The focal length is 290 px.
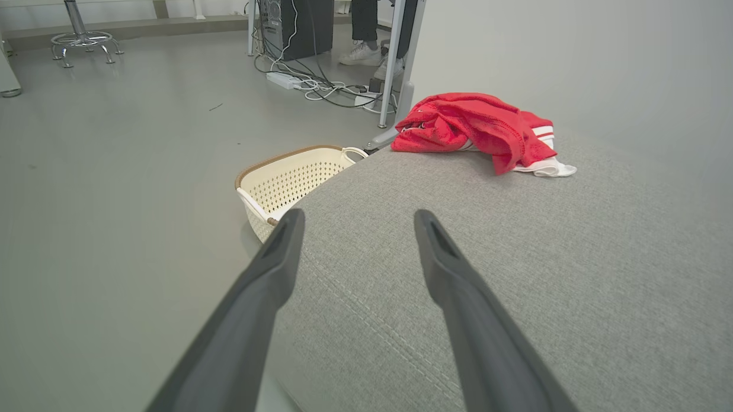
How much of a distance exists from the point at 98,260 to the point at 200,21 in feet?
6.732

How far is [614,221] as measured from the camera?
26.7 centimetres

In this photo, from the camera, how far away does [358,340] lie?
0.675 ft

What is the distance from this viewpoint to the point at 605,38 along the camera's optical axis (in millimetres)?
588

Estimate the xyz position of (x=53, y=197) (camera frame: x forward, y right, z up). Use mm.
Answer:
(724, -820, 22)

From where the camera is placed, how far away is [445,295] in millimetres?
77

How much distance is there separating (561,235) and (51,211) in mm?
1049

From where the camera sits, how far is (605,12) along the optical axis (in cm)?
57.1

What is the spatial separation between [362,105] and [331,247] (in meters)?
1.161

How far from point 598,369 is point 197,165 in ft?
3.251

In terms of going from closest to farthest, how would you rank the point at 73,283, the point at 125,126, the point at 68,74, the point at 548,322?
the point at 548,322 → the point at 73,283 → the point at 125,126 → the point at 68,74

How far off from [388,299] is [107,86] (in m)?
1.670

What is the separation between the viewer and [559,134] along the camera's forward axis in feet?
1.434

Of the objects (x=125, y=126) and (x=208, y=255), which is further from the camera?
(x=125, y=126)

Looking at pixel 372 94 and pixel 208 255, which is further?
pixel 372 94

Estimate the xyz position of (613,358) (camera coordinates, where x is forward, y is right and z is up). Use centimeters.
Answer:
(17.8, 15.7, -9.7)

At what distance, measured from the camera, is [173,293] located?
1.852 ft

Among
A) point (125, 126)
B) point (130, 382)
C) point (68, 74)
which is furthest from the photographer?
point (68, 74)

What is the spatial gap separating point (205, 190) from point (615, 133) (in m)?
1.042

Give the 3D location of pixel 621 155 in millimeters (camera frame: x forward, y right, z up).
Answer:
(395, 362, 71)

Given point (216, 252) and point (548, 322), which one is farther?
point (216, 252)

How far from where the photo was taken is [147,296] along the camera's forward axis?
1.819 ft

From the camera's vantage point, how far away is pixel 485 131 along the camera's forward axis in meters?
0.292
